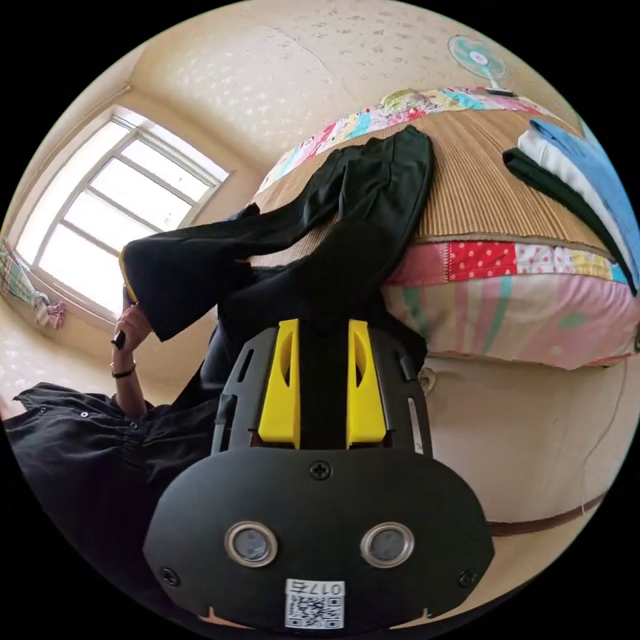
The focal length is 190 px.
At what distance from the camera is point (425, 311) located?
322 millimetres

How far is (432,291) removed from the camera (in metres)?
0.275

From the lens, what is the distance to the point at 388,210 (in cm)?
31.5

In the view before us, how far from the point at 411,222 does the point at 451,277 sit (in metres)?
0.115

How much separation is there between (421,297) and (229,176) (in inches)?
91.77

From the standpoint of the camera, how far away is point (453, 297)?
0.858 ft

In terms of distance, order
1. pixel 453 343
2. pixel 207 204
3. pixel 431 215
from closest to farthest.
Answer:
1. pixel 431 215
2. pixel 453 343
3. pixel 207 204

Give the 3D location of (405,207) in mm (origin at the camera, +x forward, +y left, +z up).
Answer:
(295, -167, 231)

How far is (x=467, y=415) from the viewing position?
1.816 ft

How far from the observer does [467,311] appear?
273 mm

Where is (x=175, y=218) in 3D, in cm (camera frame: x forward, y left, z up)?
(138.9, 148.0, 111.3)

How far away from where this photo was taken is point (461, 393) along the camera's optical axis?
60.6 centimetres

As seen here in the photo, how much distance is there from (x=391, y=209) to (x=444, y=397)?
736mm

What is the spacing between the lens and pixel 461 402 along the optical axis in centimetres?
59.1

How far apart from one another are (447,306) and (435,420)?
612 millimetres

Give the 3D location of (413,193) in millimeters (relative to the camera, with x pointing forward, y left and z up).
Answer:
(295, -192, 270)

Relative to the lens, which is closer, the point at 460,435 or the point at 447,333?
the point at 447,333

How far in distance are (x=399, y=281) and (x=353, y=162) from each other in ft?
1.357

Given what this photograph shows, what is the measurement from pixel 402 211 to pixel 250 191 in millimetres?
2158

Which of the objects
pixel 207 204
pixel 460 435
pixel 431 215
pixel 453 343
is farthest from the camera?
pixel 207 204

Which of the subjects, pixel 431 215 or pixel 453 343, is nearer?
pixel 431 215

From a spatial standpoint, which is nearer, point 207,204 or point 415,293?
point 415,293

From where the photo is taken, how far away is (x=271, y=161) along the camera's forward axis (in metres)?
1.569
